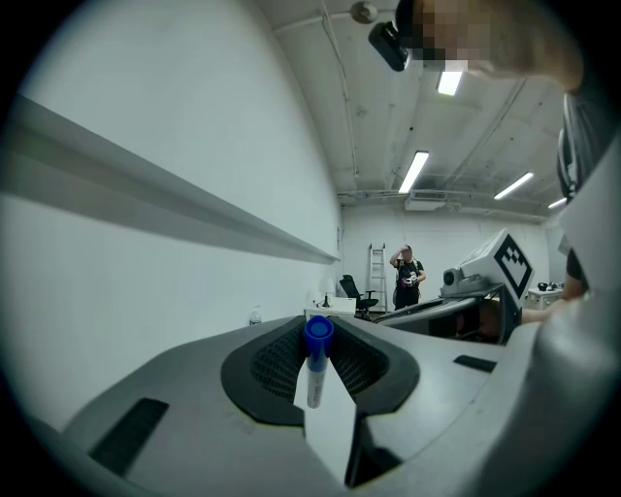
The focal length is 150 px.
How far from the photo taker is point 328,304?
4.738 ft

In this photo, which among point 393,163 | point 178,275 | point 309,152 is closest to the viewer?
point 178,275

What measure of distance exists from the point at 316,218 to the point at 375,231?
8.064 feet

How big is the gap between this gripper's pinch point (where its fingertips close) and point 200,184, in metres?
0.386

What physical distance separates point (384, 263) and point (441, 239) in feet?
5.288

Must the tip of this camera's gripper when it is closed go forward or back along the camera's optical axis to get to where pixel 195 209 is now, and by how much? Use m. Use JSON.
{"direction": "forward", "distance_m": 0.285}

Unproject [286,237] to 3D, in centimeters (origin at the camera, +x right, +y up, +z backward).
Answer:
(-15.0, 6.7, -88.2)

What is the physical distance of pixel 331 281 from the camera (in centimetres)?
149.3

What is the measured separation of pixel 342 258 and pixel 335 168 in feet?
6.514

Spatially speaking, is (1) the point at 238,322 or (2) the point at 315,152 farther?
(2) the point at 315,152

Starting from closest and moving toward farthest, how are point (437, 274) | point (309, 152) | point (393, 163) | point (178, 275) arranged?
1. point (178, 275)
2. point (309, 152)
3. point (393, 163)
4. point (437, 274)

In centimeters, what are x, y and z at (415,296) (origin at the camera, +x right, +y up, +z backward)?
(152.8, -70.8, -182.5)

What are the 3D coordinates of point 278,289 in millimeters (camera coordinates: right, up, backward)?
(-215, -275, -939)

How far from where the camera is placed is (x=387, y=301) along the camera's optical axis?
2899 millimetres

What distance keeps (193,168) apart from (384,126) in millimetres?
2039

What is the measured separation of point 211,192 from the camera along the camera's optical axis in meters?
0.320

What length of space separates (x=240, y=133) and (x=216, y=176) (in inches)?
7.54

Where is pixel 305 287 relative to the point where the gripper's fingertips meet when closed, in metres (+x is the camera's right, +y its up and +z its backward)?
(-0.069, -0.334, -1.294)

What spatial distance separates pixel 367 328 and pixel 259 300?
76.3 centimetres

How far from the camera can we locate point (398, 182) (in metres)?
2.419

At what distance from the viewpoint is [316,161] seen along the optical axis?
134.7 centimetres

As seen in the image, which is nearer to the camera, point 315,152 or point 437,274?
point 315,152

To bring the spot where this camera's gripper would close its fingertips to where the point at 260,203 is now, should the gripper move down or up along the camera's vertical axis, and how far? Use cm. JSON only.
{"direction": "up", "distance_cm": 22.5}

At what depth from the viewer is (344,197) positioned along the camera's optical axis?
9.808ft

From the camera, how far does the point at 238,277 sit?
1.963 ft

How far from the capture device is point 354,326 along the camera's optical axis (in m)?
0.088

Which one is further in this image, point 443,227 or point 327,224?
point 443,227
